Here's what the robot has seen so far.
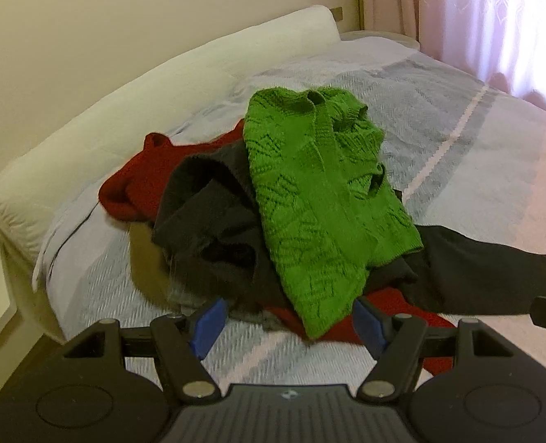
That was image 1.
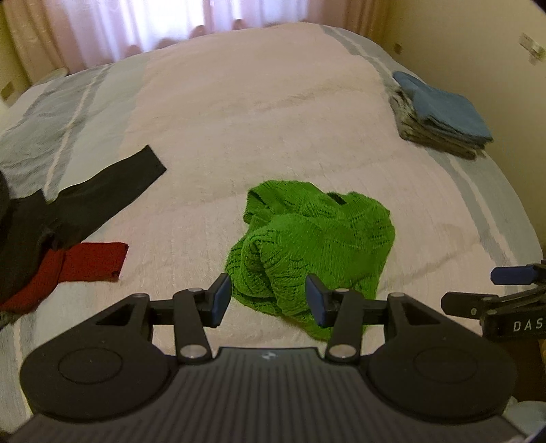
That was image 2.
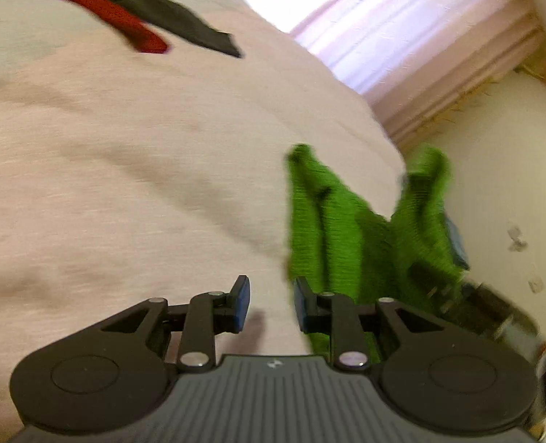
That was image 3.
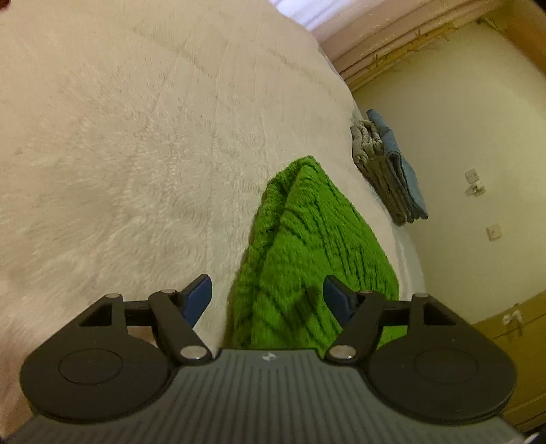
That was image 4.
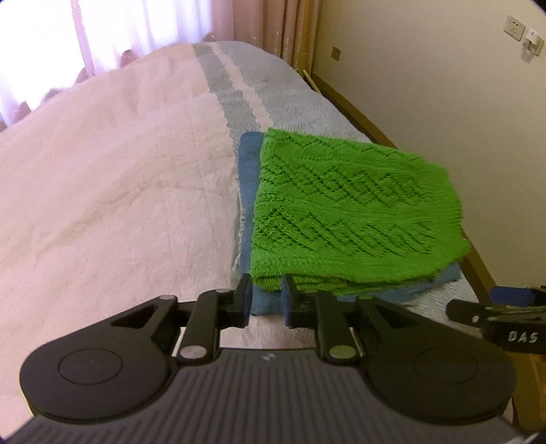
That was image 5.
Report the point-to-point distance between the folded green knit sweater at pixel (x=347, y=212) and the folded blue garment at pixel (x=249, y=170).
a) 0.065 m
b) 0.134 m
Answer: b)
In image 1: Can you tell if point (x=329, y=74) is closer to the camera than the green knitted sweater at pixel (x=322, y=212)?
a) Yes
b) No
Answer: b)
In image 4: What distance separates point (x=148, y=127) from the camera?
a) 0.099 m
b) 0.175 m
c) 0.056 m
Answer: b)
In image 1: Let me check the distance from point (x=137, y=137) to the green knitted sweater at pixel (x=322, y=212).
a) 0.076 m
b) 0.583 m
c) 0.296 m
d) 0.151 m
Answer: b)
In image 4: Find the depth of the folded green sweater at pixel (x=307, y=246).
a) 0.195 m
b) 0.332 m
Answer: a)
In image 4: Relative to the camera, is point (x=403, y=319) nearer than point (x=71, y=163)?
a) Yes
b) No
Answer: a)
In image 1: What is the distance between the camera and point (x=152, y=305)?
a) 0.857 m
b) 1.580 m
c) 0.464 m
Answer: c)
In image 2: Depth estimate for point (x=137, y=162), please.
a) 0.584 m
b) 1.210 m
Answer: a)
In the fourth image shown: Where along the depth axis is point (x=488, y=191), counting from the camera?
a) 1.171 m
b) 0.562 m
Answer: a)
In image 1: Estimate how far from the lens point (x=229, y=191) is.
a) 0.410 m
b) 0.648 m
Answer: a)
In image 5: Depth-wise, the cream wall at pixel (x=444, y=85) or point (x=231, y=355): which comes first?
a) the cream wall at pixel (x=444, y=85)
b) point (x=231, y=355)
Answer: b)
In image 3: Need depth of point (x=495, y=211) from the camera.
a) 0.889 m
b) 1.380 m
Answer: b)
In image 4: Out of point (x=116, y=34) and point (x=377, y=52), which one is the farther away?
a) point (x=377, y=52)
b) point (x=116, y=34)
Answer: a)
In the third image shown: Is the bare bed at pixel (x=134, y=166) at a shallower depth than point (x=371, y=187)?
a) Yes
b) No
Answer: a)
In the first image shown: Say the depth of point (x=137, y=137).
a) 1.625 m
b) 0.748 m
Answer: b)
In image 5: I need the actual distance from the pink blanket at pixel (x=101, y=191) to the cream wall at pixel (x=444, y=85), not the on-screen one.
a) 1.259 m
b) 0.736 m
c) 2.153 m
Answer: a)
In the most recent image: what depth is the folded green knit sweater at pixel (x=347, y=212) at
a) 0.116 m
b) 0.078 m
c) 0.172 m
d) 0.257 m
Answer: d)
